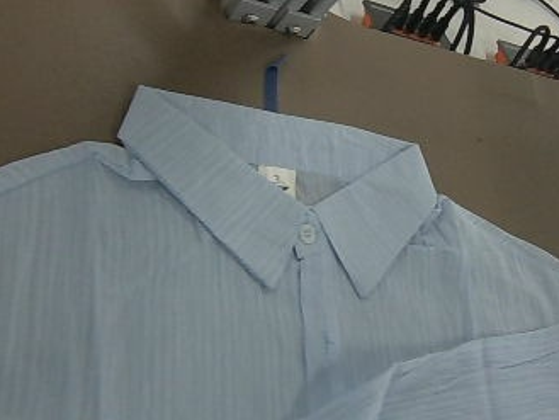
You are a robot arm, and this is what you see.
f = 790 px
depth of the surface at (28, 371):
14.7 inches
the surface at (140, 158) observed depth:
17.4 inches
depth to the surface at (534, 403):
20.2 inches
measured depth of the surface at (418, 196):
20.7 inches
the surface at (21, 397) z-depth:
14.4 inches
distance from camera to the surface at (486, 254):
21.6 inches
